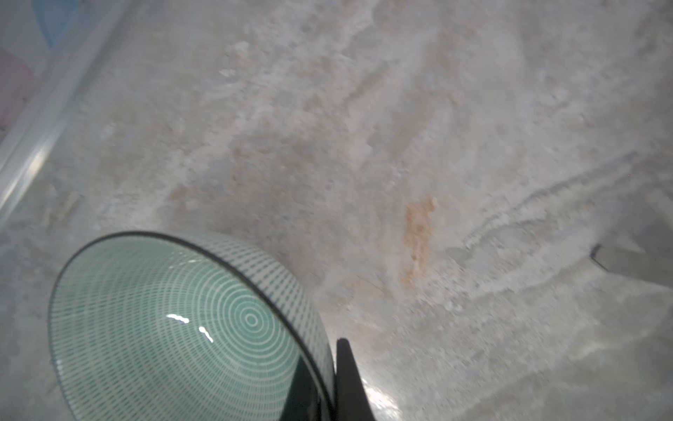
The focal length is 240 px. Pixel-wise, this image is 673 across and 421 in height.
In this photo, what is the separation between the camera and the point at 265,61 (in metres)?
0.135

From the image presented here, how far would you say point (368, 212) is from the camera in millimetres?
148

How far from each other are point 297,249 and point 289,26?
0.398 ft

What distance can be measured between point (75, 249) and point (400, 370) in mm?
211

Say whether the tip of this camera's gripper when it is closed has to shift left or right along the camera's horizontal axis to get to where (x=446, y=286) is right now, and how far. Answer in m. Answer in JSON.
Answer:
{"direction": "right", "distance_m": 0.077}

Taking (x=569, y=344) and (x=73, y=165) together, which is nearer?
(x=73, y=165)

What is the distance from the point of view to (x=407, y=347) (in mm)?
158

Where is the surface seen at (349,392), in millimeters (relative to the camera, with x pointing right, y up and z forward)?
(5, -46, 66)

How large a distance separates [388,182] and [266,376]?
11.9 cm

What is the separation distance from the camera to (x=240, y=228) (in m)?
0.142

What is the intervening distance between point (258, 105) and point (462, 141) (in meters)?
0.127

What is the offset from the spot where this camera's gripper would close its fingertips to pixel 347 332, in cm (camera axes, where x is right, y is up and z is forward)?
(1.2, -2.0, 5.9)

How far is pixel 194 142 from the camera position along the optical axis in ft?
0.446

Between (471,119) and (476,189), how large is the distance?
42 millimetres

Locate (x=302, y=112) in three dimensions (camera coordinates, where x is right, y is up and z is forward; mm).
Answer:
(-17, 57, 139)

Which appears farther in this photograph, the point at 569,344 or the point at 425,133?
the point at 569,344

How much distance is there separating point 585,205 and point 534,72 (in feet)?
0.297

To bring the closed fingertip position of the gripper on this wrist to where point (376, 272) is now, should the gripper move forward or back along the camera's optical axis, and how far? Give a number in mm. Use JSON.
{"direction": "forward", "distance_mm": 58}

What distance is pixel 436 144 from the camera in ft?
0.485

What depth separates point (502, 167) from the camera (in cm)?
15.3

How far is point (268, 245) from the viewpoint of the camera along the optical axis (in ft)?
0.473

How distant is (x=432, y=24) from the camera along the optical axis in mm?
141

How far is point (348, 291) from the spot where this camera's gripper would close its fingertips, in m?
0.059

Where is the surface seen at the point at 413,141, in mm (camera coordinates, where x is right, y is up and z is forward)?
(51, 43, 146)
